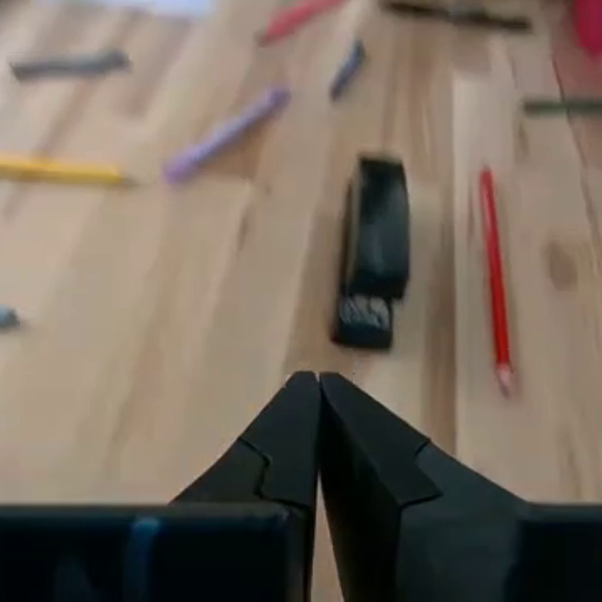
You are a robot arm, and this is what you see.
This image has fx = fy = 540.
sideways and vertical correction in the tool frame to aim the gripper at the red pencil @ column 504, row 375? Go 10.8 cm to the right and 7.5 cm down.
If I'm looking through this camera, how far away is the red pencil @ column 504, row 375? Maybe 28.1 cm.
